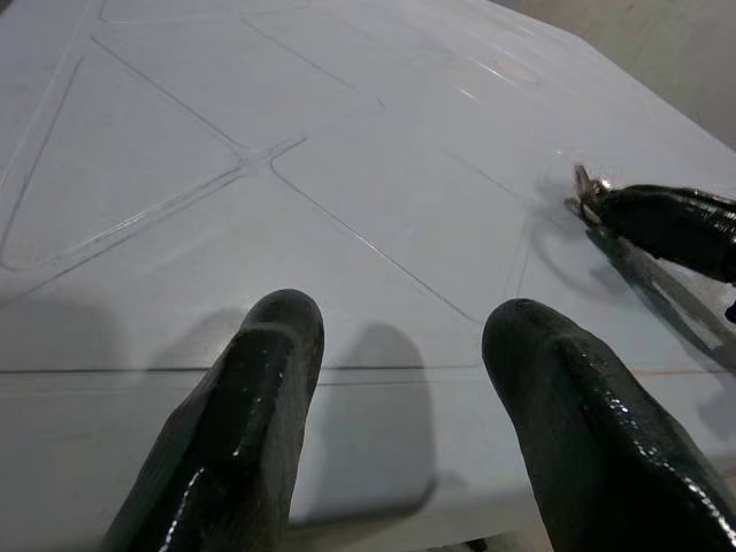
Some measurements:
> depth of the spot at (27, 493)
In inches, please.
3.1 in
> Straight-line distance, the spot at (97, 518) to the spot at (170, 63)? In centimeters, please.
19.3 cm
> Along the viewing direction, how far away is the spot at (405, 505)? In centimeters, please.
10.6 cm
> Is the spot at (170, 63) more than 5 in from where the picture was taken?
Yes
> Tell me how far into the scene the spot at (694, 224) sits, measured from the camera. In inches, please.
8.3 in
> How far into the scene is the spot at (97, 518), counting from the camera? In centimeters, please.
8.1 cm
